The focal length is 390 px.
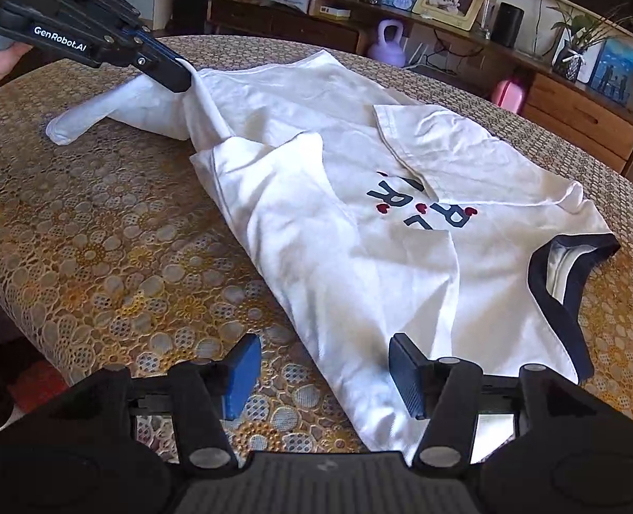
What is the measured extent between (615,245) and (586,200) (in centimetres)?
7.0

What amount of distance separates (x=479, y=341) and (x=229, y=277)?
13.9cm

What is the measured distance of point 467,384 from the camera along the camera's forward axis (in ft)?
0.256

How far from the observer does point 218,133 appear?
9.39 inches

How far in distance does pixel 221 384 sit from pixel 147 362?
0.084m

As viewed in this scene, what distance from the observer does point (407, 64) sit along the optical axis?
1.771 meters

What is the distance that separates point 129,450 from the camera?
0.055 metres

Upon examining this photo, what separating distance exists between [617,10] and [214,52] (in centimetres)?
168.7

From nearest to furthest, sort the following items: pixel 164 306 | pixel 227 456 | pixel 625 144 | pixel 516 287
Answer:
1. pixel 227 456
2. pixel 164 306
3. pixel 516 287
4. pixel 625 144

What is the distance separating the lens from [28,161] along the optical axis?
260 mm

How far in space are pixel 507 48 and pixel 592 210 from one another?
1.555m

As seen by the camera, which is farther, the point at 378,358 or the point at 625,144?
the point at 625,144

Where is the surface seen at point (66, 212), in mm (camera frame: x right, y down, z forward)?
(-168, -29, 224)

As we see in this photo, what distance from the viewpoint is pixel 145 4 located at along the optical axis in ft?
8.052

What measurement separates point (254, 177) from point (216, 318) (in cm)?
7.3

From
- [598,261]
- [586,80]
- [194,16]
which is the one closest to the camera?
[598,261]

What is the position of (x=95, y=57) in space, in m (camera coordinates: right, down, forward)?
(-0.125, -0.111, 0.174)

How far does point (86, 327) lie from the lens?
169mm

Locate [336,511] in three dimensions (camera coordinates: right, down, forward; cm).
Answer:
(0.3, 3.6, 4.7)

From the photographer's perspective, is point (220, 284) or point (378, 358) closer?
point (378, 358)

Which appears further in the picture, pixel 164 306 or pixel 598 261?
pixel 598 261

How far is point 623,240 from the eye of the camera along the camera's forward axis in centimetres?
32.6

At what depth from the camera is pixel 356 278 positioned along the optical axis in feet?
0.615
